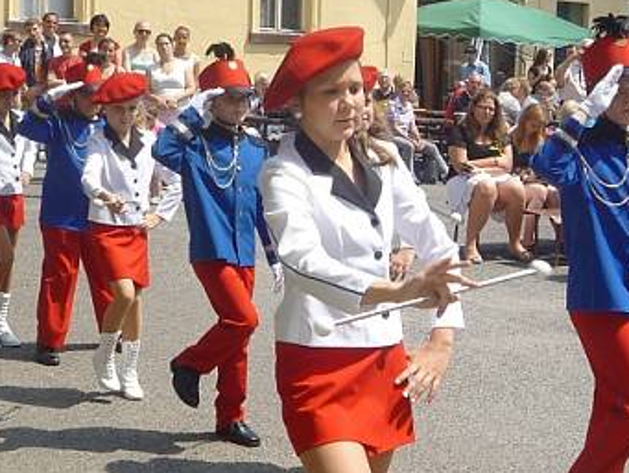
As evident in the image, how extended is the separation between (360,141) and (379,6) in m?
22.5

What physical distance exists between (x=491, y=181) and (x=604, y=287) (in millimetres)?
9296

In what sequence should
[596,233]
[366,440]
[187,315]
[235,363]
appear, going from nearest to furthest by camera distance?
[366,440]
[596,233]
[235,363]
[187,315]

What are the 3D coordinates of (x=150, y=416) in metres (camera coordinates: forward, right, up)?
(9.12, -0.93, -1.02)

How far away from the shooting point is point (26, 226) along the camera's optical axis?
55.8ft

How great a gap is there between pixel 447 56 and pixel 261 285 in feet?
61.2

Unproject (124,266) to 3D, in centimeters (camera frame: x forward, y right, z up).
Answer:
(951, -112, -18)

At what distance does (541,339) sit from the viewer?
11928mm

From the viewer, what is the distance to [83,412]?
913cm

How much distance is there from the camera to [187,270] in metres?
14.5

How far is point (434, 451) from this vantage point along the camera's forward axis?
27.8 feet

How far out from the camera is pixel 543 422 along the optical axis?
9257 millimetres

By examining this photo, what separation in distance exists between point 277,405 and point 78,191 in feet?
6.42

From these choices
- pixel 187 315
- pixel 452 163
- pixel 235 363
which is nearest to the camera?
pixel 235 363

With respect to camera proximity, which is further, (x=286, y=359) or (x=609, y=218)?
(x=609, y=218)

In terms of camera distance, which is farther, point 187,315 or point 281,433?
point 187,315

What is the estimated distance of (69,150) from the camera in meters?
10.2

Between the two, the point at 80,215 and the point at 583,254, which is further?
the point at 80,215

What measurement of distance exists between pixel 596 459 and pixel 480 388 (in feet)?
11.3

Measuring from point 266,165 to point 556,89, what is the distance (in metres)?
17.1

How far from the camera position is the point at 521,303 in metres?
13.6

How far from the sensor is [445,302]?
471cm

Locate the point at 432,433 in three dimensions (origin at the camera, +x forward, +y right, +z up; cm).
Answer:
(888, 65, -109)
